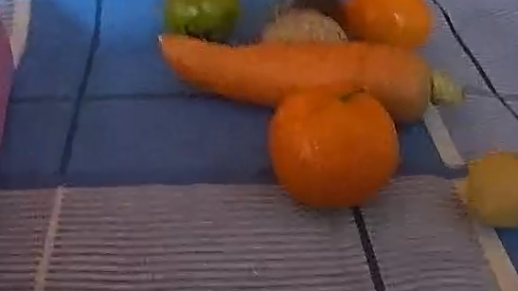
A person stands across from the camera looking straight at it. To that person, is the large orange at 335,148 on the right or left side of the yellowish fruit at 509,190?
Right.
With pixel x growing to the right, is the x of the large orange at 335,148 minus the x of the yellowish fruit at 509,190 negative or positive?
Negative.
